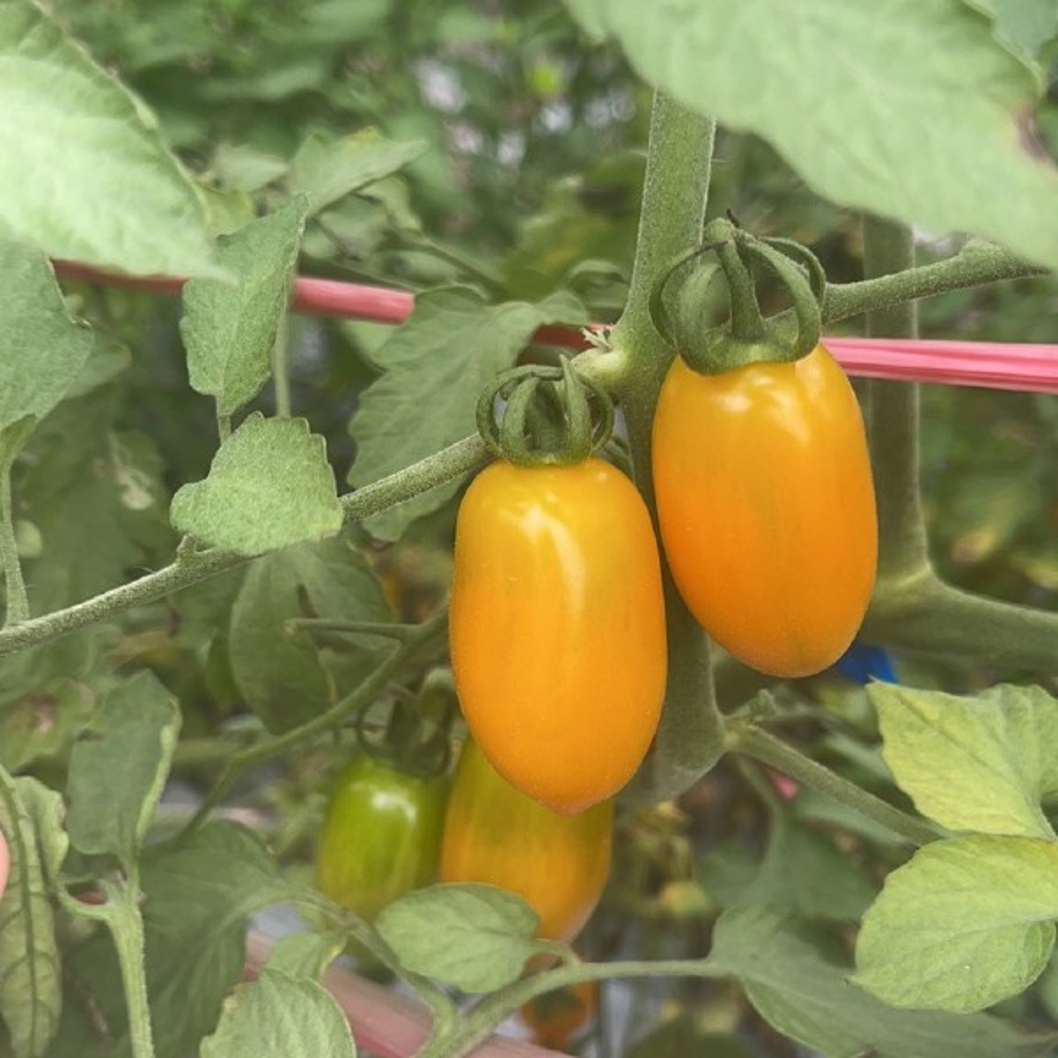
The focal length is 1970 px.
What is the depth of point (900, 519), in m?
0.301
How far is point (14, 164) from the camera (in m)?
0.181
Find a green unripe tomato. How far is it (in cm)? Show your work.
Location: (379, 836)
Opposite edges: (350, 908), (404, 773)
Span in pixels = sqrt((404 - 350)^2 + (908 - 773)^2) = 145 px
Actual span: about 2.3 cm
Depth = focal length * actual span / span in pixels = 1970 * 2.3 / 145 = 31.2 cm
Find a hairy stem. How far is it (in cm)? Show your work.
Location: (639, 401)
Opposite edges: (660, 94), (676, 792)
Span in pixels = sqrt((676 - 660)^2 + (792 - 94)^2) = 698 px
Actual span: about 8.6 cm
Depth = focal length * actual span / span in pixels = 1970 * 8.6 / 698 = 24.3 cm
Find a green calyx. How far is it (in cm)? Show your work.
Location: (741, 300)
Opposite edges: (651, 311), (824, 291)
Span in pixels = sqrt((824 - 651)^2 + (311 - 291)^2) = 174 px
Actual span: about 2.0 cm
Depth = focal length * actual span / span in pixels = 1970 * 2.0 / 174 = 22.6 cm
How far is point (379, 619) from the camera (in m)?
0.302
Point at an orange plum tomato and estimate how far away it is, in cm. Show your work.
Location: (559, 626)
Opposite edges: (545, 468), (570, 810)
Span in pixels = sqrt((570 - 545)^2 + (810 - 468)^2) = 343 px
Actual span: about 4.1 cm
Depth = focal length * actual span / span in pixels = 1970 * 4.1 / 343 = 23.5 cm
